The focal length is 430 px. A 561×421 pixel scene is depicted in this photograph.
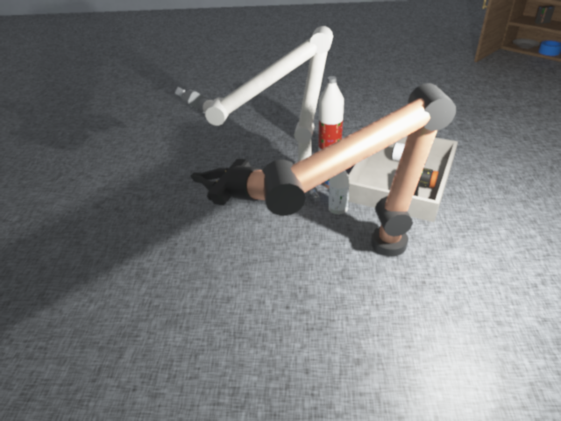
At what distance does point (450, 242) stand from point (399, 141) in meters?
0.536

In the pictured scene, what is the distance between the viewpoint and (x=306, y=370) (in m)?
0.975

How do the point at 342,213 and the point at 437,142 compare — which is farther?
the point at 437,142

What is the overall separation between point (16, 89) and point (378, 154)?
2014mm

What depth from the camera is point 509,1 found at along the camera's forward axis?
231.3 cm

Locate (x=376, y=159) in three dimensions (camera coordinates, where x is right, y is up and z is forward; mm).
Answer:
(368, 197, 1641)

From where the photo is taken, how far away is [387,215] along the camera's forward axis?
117.1 cm

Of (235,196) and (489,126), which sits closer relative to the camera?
(235,196)

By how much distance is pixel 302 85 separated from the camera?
7.297ft

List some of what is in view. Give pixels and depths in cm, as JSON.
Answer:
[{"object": "bottle", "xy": [330, 114], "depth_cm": 153.3}]

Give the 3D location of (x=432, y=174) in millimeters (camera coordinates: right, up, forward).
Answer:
(514, 123, 1446)

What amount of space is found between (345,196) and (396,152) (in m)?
0.356

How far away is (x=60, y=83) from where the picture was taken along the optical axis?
2.397 metres

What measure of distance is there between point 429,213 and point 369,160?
1.246 feet

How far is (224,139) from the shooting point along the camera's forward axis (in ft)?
5.963

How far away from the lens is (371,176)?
1.552 metres

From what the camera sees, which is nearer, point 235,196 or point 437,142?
point 235,196

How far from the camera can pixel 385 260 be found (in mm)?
1231
